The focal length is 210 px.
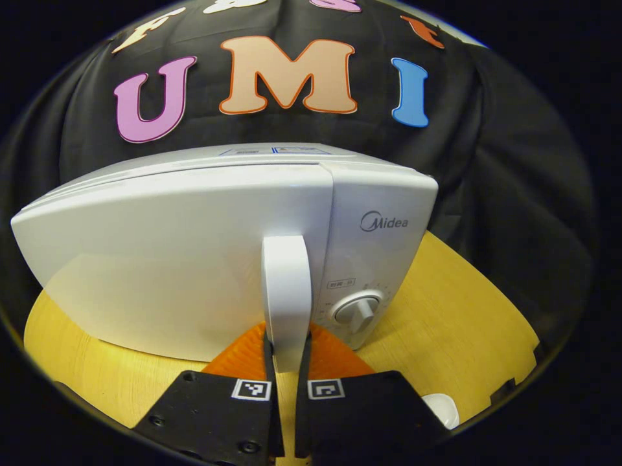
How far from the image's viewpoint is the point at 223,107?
39.0cm

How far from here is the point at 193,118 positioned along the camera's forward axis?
39.1cm

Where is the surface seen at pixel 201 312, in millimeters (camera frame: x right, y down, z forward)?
(-77, 66, 124)

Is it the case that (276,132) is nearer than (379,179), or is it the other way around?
(379,179)

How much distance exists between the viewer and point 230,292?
11.7 centimetres

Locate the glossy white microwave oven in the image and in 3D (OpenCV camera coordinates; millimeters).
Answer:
[212,252], at (-52, 12, 99)

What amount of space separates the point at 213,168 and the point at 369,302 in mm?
146

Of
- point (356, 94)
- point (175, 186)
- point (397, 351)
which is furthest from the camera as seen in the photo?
point (356, 94)

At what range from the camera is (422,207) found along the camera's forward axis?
112 mm

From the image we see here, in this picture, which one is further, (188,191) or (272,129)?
(272,129)

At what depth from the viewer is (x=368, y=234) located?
0.115 metres

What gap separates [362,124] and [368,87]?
0.445 ft

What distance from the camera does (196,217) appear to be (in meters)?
0.087

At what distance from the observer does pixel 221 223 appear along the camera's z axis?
0.092 m

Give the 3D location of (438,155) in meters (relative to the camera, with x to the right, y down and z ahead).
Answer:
(0.426, -0.289, 0.544)

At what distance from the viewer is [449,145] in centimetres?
52.5

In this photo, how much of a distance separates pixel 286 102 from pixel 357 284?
0.497m

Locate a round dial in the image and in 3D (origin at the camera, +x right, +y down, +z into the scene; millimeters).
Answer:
(357, 310), at (36, 66, 143)

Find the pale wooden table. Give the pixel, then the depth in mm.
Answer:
(458, 310), 291 mm

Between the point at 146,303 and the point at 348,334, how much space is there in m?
0.185
